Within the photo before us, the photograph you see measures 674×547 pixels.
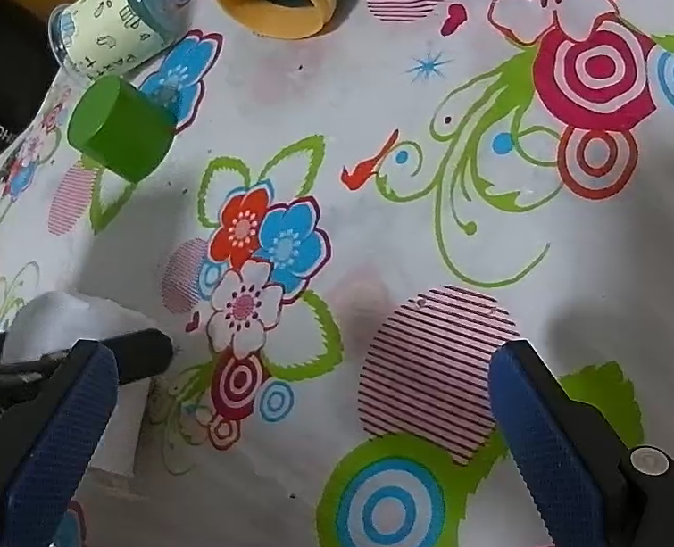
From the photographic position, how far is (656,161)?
0.520 feet

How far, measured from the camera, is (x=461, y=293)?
18.4 centimetres

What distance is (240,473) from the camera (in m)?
0.207

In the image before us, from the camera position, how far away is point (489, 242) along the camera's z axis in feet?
0.606

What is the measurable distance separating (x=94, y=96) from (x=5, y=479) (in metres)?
0.276

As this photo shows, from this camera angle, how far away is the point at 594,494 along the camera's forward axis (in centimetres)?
7.3

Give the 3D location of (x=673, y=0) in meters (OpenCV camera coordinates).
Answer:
(0.135, -0.101, 0.167)

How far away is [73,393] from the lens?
95mm

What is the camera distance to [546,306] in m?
0.167

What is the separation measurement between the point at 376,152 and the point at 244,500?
150mm

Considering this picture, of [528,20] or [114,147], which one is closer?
[528,20]

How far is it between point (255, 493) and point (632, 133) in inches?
7.46

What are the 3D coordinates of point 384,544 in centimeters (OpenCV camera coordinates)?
(1.7, 9.1, 16.8)

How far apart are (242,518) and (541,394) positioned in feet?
0.476

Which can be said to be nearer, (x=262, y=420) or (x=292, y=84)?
(x=262, y=420)

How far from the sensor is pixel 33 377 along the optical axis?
162 millimetres

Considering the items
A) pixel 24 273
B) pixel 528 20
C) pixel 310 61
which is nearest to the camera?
pixel 528 20

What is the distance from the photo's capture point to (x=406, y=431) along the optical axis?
0.586 ft

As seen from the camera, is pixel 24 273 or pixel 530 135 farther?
pixel 24 273

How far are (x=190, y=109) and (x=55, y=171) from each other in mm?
156

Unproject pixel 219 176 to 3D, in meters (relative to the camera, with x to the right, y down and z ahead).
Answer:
(-0.060, -0.049, 0.274)

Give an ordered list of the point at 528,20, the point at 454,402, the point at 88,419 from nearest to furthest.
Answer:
the point at 88,419, the point at 454,402, the point at 528,20

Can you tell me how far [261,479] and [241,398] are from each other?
35 mm
